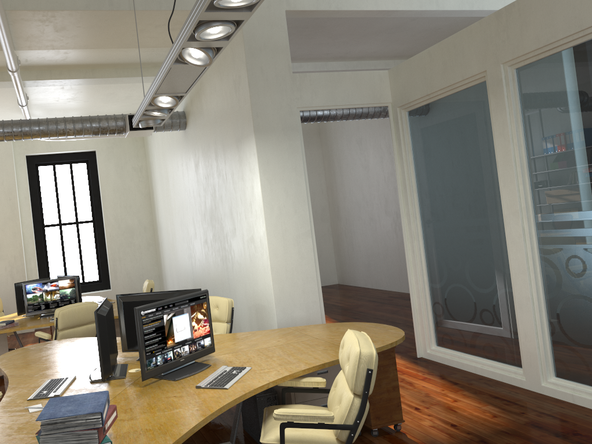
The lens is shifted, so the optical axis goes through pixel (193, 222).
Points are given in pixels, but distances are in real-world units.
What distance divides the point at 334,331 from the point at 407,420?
91 centimetres

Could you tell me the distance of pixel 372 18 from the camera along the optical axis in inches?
280

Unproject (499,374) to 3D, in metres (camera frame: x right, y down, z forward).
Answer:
(2.95, 1.48, 4.95)

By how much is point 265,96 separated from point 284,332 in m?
2.58

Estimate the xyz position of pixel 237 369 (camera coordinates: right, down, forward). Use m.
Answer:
(0.32, 1.06, 3.67)

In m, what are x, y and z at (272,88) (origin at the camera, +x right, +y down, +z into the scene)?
(0.88, -1.49, 5.70)

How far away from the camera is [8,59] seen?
600 cm

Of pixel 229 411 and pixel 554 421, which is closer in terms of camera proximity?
pixel 554 421

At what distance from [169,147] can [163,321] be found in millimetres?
6456

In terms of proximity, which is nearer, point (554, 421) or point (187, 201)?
point (554, 421)

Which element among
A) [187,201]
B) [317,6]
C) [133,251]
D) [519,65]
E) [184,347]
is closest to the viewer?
[184,347]

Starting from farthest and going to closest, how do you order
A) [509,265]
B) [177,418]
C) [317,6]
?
[317,6]
[509,265]
[177,418]

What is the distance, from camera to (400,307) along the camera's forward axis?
920 centimetres

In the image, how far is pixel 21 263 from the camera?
37.0 ft

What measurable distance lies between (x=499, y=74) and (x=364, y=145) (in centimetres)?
715

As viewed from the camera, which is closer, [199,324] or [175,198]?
[199,324]

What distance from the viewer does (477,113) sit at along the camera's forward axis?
16.3ft

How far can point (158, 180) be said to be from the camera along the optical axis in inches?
440

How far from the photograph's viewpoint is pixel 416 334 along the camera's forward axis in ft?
19.7

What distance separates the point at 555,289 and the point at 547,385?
0.86 m

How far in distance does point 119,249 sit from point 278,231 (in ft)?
22.9

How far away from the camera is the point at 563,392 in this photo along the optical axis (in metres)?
4.32

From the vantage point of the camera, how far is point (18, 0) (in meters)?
5.07
